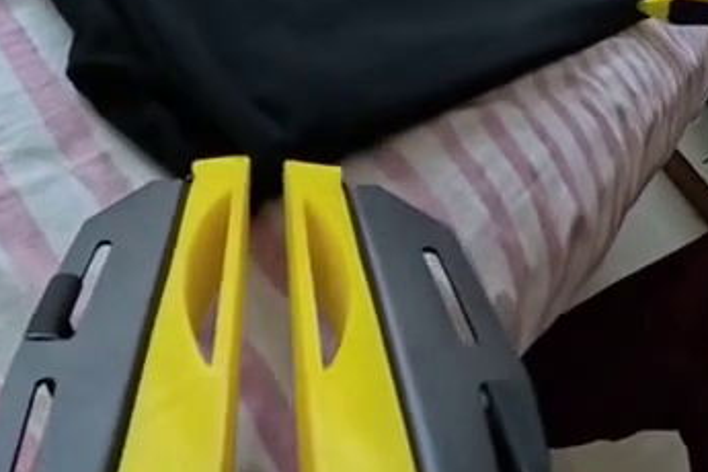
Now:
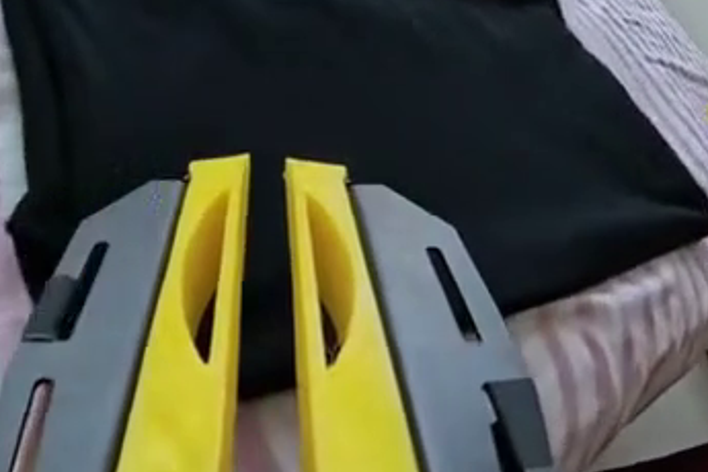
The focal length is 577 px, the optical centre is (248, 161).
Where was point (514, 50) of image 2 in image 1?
out of view
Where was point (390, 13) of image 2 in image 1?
out of view
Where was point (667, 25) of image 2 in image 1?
out of view
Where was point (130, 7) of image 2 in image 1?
out of view
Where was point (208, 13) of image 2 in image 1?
out of view
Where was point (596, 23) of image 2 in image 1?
out of view
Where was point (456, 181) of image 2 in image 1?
out of view
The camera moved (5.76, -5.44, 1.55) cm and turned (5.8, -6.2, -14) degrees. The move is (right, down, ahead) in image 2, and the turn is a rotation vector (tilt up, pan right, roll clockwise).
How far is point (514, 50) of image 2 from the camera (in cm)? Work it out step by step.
In image 1: out of view, so can't triangulate
Estimated depth ~ 53.1 cm
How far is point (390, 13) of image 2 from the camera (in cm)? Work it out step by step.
In image 1: out of view, so can't triangulate
Estimated depth ~ 47.3 cm
